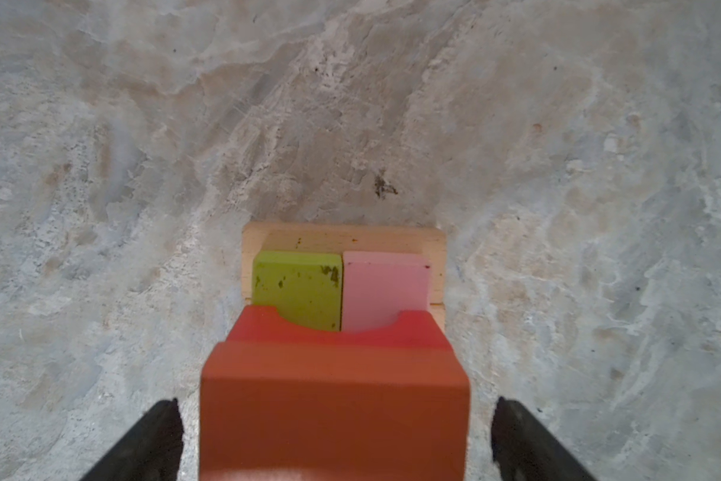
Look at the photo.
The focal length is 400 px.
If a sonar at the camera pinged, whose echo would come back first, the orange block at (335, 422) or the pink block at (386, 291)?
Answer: The orange block
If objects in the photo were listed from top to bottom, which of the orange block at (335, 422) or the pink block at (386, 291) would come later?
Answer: The orange block
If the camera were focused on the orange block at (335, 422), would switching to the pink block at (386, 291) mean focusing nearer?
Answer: No
